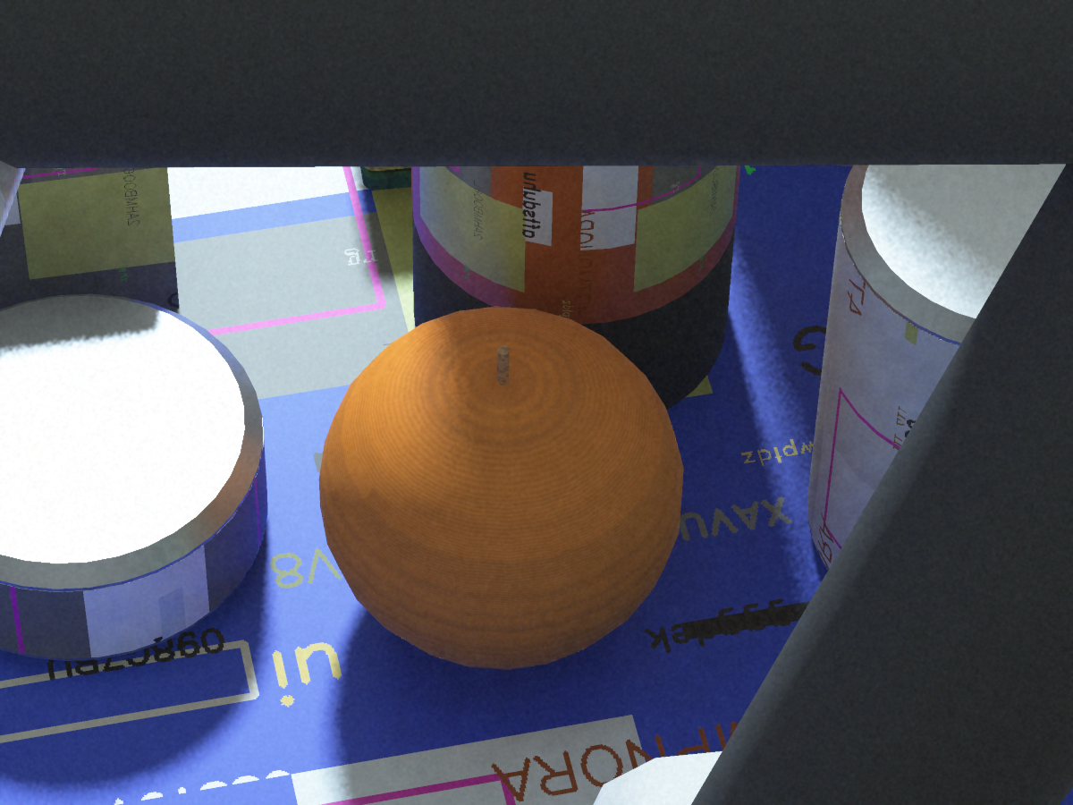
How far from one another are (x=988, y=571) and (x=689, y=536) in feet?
1.233

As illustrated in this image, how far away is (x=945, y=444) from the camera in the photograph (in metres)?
0.522

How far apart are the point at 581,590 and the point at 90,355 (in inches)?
5.25

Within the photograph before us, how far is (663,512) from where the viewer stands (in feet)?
2.755

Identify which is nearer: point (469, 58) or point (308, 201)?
point (469, 58)

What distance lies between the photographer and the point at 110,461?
86.3cm

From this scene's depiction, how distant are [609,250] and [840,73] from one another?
1.258 ft

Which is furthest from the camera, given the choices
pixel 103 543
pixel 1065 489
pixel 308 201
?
pixel 308 201

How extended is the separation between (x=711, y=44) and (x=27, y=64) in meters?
0.130

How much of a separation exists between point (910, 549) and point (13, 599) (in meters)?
0.358

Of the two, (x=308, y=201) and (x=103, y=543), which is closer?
(x=103, y=543)

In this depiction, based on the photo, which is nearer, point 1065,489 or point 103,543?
point 1065,489

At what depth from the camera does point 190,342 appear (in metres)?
0.886

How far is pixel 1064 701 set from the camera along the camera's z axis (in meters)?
0.538

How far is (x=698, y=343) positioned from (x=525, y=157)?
1.237ft

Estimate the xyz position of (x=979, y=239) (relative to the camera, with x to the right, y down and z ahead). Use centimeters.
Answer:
(9.2, -3.4, 80.9)

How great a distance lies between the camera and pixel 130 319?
0.890 metres

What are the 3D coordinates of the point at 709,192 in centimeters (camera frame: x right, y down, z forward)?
(3.9, -4.7, 87.0)

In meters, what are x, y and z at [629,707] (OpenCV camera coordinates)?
(0.021, 0.068, 0.866)

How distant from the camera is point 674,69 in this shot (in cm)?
50.0

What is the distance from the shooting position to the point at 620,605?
0.841m

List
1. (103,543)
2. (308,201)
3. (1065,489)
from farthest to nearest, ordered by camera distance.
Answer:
(308,201) > (103,543) > (1065,489)

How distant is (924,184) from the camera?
818mm
